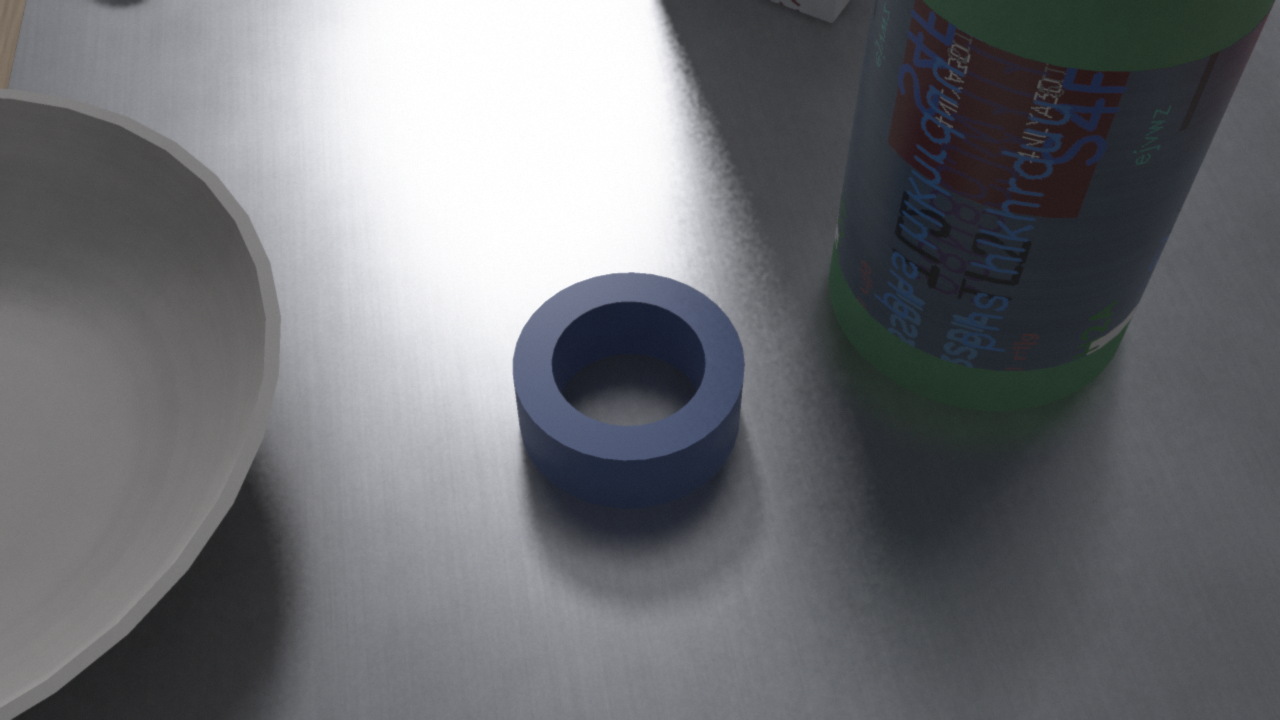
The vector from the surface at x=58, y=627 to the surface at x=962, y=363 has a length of 0.187m.
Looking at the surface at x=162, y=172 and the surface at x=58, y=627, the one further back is the surface at x=162, y=172.
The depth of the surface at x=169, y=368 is 0.306m.
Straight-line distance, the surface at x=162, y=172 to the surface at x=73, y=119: 0.026m.
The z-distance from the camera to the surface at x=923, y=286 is 0.287m.
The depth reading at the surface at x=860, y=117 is 0.282m.
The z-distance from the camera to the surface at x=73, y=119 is 0.320m.
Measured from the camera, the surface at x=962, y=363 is 0.298m away.
